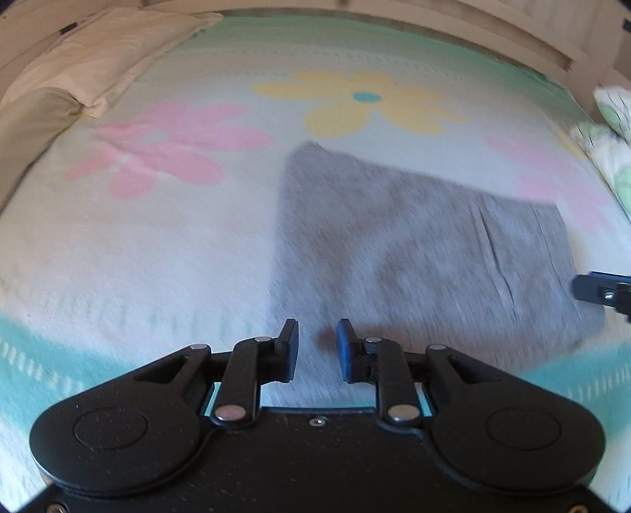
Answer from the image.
What's the z-distance of the yellow flower at (363, 103) from the camera? Round it.
41 centimetres
Find the depth of point (310, 184). Round it.
27 centimetres
Camera-to-bedspread at (157, 257) range? Round it.
23 centimetres
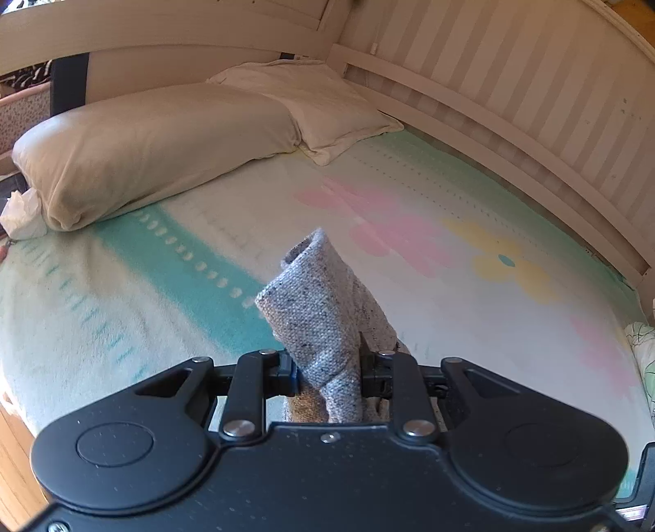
What's the z-distance of the pale blanket at (450, 286) from the camera? Round it.
47 centimetres
Find the depth of the pants at (323, 311). Round it.
11 centimetres
Camera-to-point (117, 226) range? Round it.
31 centimetres
